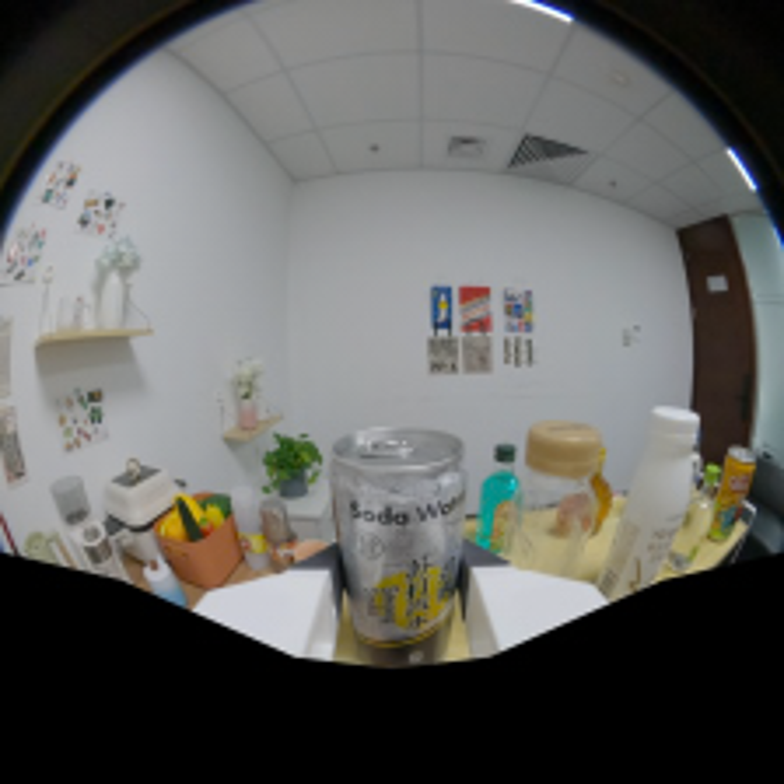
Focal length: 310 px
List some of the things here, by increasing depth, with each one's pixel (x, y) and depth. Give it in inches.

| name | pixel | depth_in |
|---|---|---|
| clear jar with tan lid | [561, 460] | 4.6 |
| green mouthwash bottle | [502, 491] | 9.1 |
| brown basket | [208, 561] | 19.2 |
| white bottle | [246, 502] | 23.0 |
| green potted plant | [292, 467] | 50.0 |

